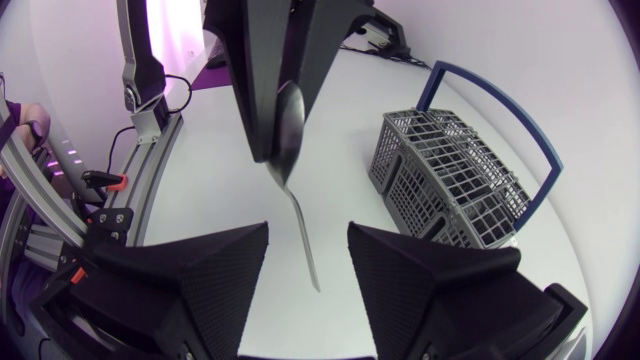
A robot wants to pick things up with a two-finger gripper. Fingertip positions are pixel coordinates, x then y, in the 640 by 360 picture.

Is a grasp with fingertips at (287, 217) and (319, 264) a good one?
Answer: Yes

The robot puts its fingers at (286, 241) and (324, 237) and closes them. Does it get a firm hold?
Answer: Yes

